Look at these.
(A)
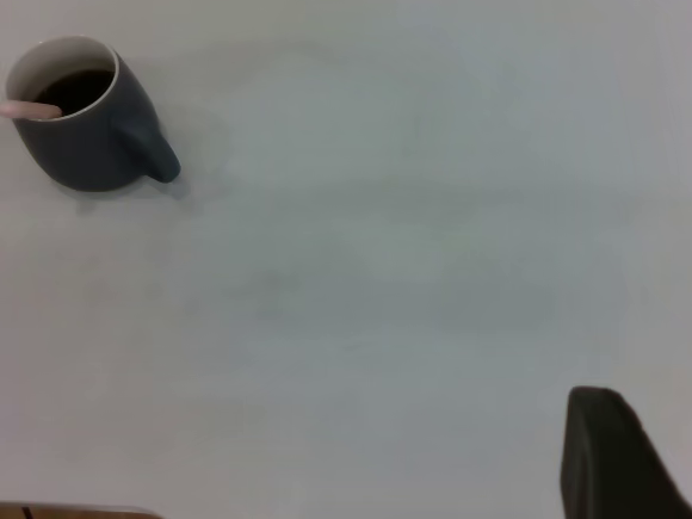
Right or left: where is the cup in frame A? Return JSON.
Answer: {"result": "left"}
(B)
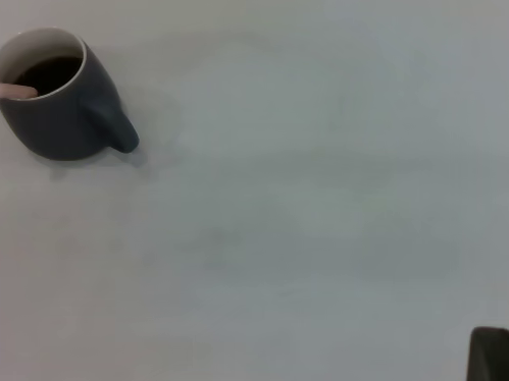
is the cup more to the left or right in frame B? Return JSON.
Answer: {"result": "left"}
